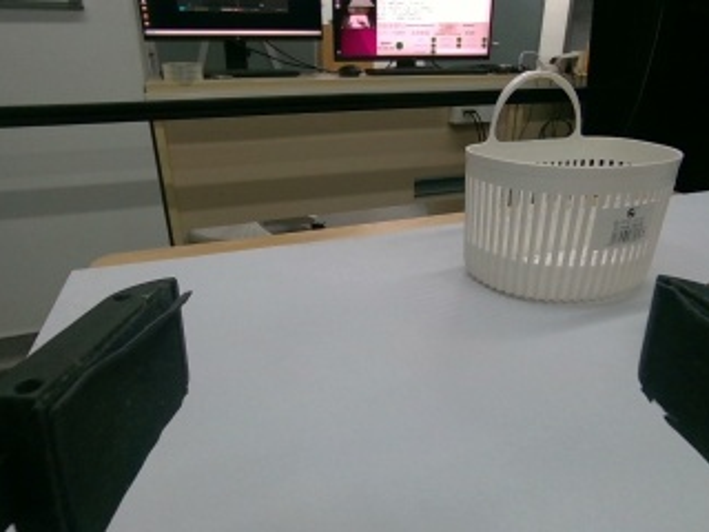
Query: Where in the image can you see the basket?
Result: <570, 218>
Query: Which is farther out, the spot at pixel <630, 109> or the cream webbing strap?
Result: no cream webbing strap in this image
Query: distance the spot at pixel <333, 182> and the spot at pixel <54, 154>
[m] No need to be exact. Leave out the unit.
Result: 0.8
Query: What is the distance between the camera and the spot at pixel <218, 174>, in m? No need to be exact. Leave out the unit.
Result: 1.4
